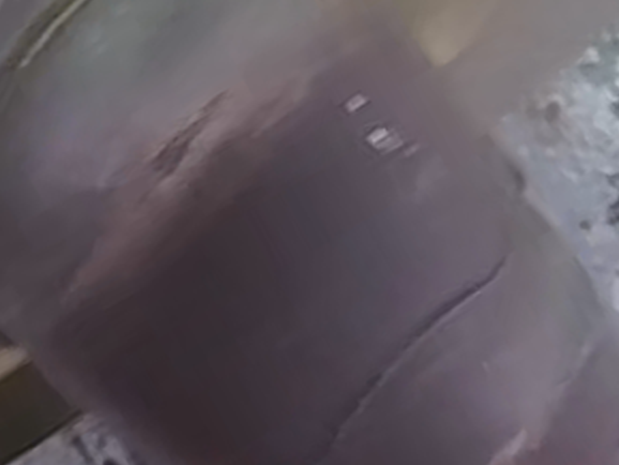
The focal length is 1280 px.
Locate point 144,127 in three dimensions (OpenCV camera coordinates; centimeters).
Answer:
(-1.9, -1.2, 14.9)

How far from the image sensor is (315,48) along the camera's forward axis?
0.526 ft

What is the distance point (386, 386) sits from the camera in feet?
0.647

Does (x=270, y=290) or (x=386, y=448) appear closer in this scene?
(x=270, y=290)

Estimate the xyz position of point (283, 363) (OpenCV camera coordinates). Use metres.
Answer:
(-0.004, 0.019, 0.187)

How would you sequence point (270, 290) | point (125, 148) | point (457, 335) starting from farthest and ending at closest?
point (457, 335), point (270, 290), point (125, 148)

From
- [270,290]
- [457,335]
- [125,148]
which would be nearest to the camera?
[125,148]

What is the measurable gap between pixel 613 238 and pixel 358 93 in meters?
1.650

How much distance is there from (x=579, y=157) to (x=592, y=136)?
39mm

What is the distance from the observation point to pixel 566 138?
1.808 meters

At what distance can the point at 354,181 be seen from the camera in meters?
0.176

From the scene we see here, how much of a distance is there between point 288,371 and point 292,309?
1.2cm

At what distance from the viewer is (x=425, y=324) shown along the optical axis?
19.6 centimetres

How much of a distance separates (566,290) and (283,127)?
0.076 meters

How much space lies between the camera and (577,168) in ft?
5.881

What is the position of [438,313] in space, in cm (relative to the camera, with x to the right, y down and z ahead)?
(1.9, 1.2, 19.7)

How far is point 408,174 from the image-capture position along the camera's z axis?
0.607 feet

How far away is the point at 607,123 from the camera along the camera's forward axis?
5.960ft

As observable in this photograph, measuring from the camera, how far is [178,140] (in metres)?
0.150

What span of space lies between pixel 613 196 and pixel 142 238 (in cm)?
168.9

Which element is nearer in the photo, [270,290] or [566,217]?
[270,290]

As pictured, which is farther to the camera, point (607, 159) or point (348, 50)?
point (607, 159)
